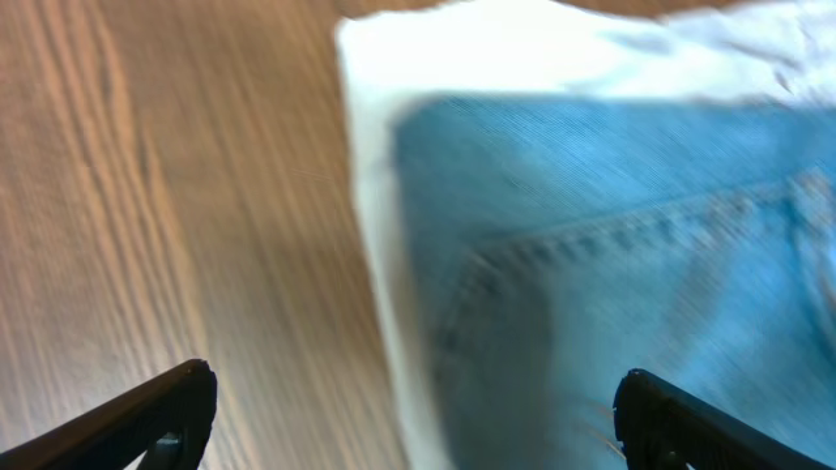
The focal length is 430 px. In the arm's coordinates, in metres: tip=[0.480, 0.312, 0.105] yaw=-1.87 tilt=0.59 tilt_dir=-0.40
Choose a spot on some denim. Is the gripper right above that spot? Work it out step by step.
Denim: at (619, 222)
Going straight down, the gripper lands at: (400, 336)
Offset right in the image ≈ 0.110 m
Offset up in the image ≈ 0.058 m
Image right, in the arm's axes = (cos(yaw), sin(yaw)) = (cos(-1.87), sin(-1.87)) = (-0.295, -0.956)
Image up, in the arm's axes = (-sin(yaw), cos(yaw)) = (0.956, -0.295)
Move = offset right * image right + offset up * image up = 0.110 * (-0.295, -0.956) + 0.058 * (0.956, -0.295) = (0.023, -0.122) m
New position = tip + move = (0.480, 0.312) + (0.023, -0.122) = (0.503, 0.190) m
Distance to move = sqrt(0.023^2 + (-0.122)^2) = 0.124 m
Lined up (within 0.02 m)? 0.124 >= 0.02, so no
